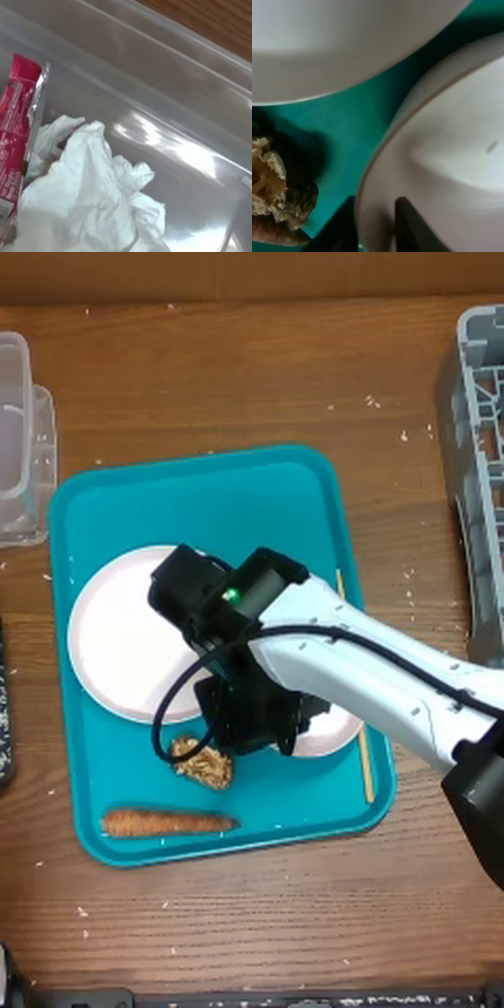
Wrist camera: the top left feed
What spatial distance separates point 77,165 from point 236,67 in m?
0.11

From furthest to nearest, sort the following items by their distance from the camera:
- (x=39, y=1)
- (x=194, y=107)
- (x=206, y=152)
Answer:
(x=206, y=152), (x=194, y=107), (x=39, y=1)

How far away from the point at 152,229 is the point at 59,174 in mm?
75

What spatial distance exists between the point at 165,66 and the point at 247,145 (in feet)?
0.31

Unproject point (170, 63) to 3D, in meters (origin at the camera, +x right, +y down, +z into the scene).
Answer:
(0.024, -0.035, 0.248)

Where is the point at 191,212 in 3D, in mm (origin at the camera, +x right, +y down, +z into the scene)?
(47, 64, 303)

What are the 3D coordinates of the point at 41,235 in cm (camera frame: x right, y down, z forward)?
(-5.5, 7.1, 25.5)

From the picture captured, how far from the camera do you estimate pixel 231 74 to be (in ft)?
0.77

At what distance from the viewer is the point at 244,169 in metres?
0.32

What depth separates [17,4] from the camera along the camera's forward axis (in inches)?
10.53

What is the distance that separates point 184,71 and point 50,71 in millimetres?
109

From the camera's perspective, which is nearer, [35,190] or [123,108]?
[35,190]

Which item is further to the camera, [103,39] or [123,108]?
[123,108]

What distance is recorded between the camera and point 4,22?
0.986ft

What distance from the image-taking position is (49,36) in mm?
294

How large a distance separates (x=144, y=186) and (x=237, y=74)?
10.9cm

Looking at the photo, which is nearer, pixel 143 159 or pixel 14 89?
pixel 14 89

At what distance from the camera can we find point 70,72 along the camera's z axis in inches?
12.24

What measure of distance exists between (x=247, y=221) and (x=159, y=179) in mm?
70

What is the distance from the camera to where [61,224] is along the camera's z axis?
0.848 feet

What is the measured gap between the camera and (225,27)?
0.35 metres

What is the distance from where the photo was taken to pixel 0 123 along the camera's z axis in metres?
0.25

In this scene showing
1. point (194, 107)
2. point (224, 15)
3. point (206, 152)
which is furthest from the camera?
point (224, 15)
